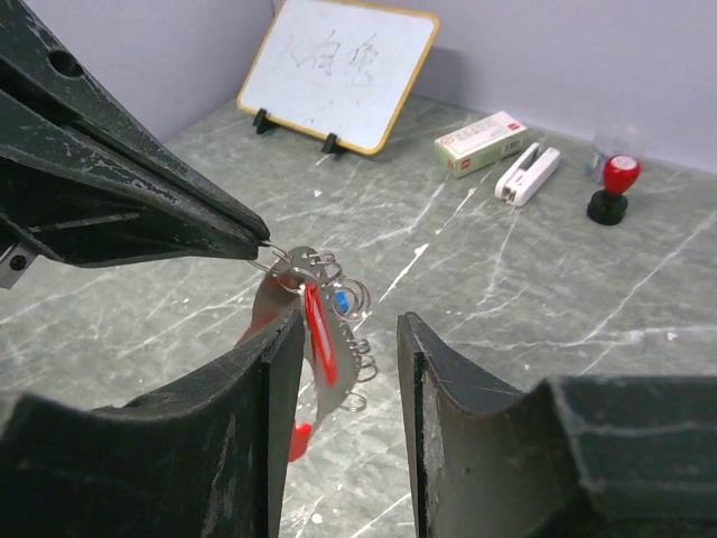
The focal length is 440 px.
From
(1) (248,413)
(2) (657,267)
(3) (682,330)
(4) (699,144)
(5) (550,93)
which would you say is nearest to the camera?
(1) (248,413)

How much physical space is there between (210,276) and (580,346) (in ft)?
1.364

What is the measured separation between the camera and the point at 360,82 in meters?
0.638

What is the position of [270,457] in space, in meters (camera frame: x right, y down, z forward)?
(-0.021, 0.042, 0.096)

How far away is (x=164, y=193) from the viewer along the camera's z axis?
142mm

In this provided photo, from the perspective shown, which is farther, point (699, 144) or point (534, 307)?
point (699, 144)

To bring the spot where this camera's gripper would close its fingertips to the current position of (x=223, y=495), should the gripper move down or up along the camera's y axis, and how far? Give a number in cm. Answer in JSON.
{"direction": "down", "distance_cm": 1.8}

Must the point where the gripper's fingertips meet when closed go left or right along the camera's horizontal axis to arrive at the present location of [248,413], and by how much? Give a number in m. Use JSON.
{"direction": "left", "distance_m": 0.018}

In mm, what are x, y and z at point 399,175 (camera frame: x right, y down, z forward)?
(45, -126, 613)

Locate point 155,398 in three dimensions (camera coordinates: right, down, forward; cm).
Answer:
(-3.6, 2.3, 7.4)

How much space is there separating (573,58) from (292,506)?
0.616m

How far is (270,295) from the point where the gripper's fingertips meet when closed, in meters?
0.047

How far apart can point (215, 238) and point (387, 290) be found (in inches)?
13.52

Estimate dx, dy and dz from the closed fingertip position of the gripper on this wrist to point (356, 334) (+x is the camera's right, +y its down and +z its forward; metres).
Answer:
(-0.007, 0.054, 0.306)

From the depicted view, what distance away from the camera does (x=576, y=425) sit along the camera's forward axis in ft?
0.114

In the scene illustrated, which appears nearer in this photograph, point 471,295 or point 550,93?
point 471,295

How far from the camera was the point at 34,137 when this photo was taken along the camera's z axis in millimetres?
126

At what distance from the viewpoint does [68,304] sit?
532 millimetres

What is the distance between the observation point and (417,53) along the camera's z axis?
1.981 ft

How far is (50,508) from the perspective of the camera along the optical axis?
34mm

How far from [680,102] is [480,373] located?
61.5cm

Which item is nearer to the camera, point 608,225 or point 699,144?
point 608,225

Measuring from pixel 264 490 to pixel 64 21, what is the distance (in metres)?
0.731

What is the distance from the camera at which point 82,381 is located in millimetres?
458

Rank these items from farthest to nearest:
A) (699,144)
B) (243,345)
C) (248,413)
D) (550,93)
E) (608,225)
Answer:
(550,93), (699,144), (608,225), (243,345), (248,413)

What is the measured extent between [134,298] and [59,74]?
0.444 metres

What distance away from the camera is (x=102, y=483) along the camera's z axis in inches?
1.57
